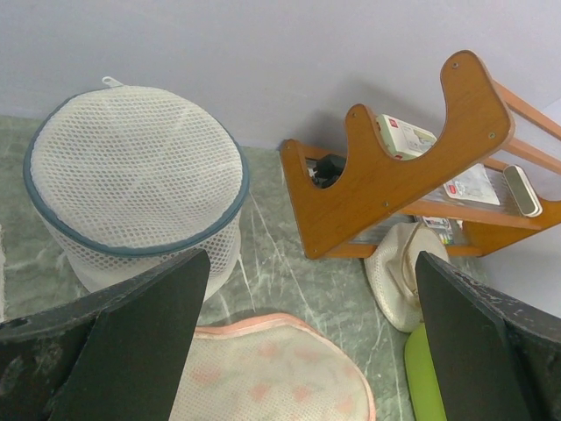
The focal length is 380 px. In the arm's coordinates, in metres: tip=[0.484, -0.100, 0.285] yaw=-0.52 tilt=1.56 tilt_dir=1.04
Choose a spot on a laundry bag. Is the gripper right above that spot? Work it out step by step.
Laundry bag: at (137, 174)
Spot straight below the gripper: (126, 389)
Error right in the picture ≈ -0.063 m, ignoring height (the point only appears right of the landing spot because of the viewpoint)
Error up in the picture ≈ 0.131 m
Picture right, in the arm's axes = (cos(yaw), sin(yaw)) = (cos(-0.52), sin(-0.52)) = (0.868, -0.497)
Picture up, in the arm's axes = (-sin(yaw), cos(yaw)) = (0.497, 0.868)
Move = error right × picture right + error up × picture up = -0.063 × (0.868, -0.497) + 0.131 × (0.497, 0.868) = (0.010, 0.145) m
Target = tip + move = (0.484, -0.100) + (0.010, 0.145) = (0.494, 0.045) m
Distance to move = √(0.010² + 0.145²) = 0.145 m
Lined up (within 0.02 m)? 0.145 ≥ 0.02, so no
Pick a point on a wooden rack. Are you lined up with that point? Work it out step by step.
Wooden rack: at (372, 193)
Spot straight below the gripper: (126, 389)
Error right in the picture ≈ 0.168 m
Error up in the picture ≈ 0.212 m
Picture right, in the arm's axes = (cos(yaw), sin(yaw)) = (cos(-0.52), sin(-0.52)) = (0.868, -0.497)
Picture up, in the arm's axes = (-sin(yaw), cos(yaw)) = (0.497, 0.868)
Move = error right × picture right + error up × picture up = 0.168 × (0.868, -0.497) + 0.212 × (0.497, 0.868) = (0.251, 0.101) m
Target = tip + move = (0.484, -0.100) + (0.251, 0.101) = (0.735, 0.001) m
Distance to move = √(0.251² + 0.101²) = 0.271 m
Lined up (within 0.02 m)? 0.271 ≥ 0.02, so no
